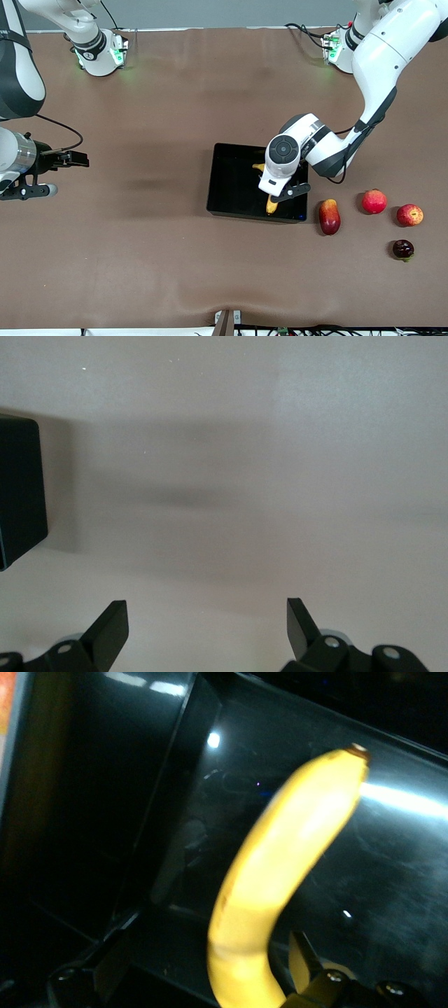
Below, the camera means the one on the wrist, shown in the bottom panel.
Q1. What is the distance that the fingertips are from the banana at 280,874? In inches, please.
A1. 2.7 in

